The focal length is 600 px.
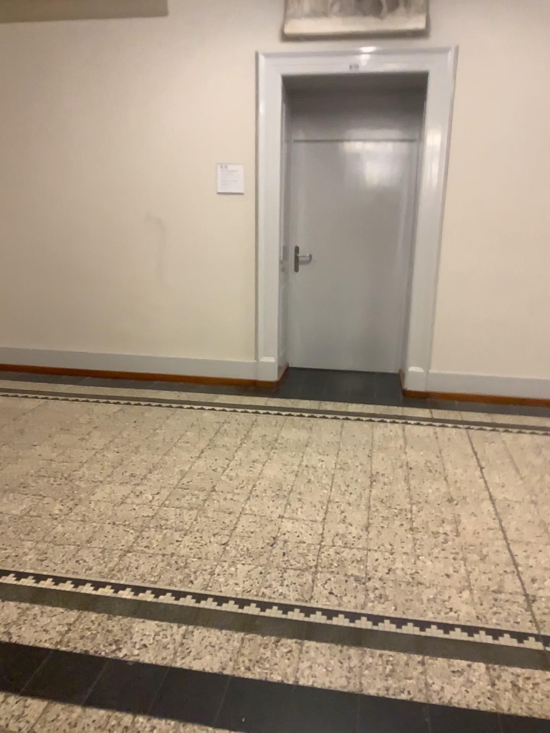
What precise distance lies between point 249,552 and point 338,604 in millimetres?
484

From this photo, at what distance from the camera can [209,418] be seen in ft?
13.8

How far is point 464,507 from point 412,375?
1.83 metres

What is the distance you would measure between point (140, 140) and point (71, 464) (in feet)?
8.63

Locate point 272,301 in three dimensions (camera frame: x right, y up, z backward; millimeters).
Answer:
(-14, 461, -4828)

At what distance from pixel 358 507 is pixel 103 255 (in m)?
3.11

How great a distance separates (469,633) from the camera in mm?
2074

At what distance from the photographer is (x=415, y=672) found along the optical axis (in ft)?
6.23

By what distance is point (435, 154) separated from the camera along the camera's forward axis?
14.3 ft

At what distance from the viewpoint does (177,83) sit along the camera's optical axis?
4.54 meters

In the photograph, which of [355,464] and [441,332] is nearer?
[355,464]

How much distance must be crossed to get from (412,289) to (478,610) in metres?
2.88

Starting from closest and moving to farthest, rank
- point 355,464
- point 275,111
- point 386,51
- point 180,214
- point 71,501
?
point 71,501, point 355,464, point 386,51, point 275,111, point 180,214

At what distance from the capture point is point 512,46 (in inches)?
161

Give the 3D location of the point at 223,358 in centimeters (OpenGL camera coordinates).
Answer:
(-41, 0, -498)

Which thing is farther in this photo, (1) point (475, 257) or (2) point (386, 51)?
(1) point (475, 257)

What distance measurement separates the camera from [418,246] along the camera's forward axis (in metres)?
4.60

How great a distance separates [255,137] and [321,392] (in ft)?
6.57

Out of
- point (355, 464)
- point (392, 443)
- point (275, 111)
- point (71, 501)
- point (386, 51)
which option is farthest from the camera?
point (275, 111)

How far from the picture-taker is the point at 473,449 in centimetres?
365

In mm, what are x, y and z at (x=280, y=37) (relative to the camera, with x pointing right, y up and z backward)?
(49, 2297, -4324)

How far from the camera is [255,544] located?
2627 millimetres

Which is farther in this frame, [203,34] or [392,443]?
[203,34]
